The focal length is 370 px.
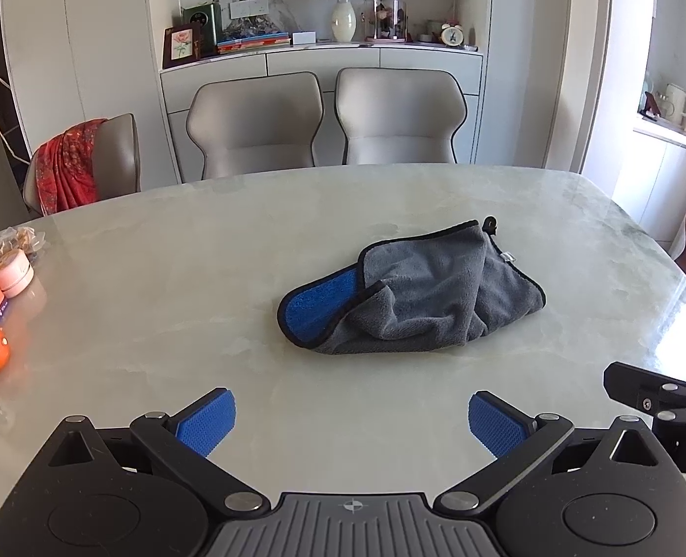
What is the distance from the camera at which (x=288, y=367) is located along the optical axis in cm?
34.8

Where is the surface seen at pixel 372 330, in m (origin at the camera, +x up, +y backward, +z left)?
(-0.049, -0.344, -0.028)

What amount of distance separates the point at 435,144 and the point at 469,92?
33.9 centimetres

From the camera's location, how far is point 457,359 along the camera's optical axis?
1.149 feet

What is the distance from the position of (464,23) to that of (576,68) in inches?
19.99

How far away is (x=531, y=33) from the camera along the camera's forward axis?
109.4 centimetres

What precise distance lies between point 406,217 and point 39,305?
0.603 meters

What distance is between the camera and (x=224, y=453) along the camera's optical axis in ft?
0.906

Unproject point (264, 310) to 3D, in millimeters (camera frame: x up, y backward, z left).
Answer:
(-36, -410, 90)

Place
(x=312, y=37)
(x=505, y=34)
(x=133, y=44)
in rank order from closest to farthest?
(x=133, y=44) < (x=505, y=34) < (x=312, y=37)

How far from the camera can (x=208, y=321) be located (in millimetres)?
399

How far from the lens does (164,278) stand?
0.461m

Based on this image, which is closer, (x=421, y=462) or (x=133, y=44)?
(x=421, y=462)

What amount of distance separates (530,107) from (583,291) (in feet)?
4.153

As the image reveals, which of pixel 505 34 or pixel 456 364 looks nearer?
pixel 456 364

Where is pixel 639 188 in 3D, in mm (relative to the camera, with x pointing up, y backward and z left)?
(520, -1450, -1573)

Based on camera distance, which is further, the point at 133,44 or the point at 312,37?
the point at 312,37

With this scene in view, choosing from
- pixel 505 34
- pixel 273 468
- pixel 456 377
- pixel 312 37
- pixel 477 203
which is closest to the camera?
pixel 273 468

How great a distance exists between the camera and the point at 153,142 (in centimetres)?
128.0

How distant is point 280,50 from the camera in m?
1.139

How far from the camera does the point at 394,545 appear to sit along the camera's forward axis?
4.6 cm

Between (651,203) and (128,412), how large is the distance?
7.797ft

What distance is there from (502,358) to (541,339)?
61 millimetres
